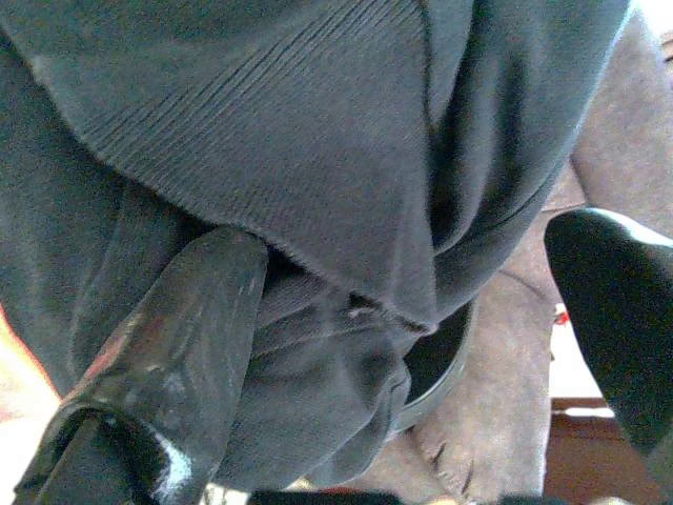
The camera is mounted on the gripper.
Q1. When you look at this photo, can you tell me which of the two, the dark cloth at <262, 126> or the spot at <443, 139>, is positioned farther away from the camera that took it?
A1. spot at <443, 139>

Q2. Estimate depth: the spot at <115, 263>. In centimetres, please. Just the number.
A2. 9.2

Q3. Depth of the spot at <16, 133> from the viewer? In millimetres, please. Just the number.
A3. 103

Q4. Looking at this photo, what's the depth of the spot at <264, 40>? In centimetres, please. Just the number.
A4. 7.9

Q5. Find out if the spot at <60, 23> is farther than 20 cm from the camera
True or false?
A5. False

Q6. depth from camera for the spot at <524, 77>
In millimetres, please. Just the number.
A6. 105

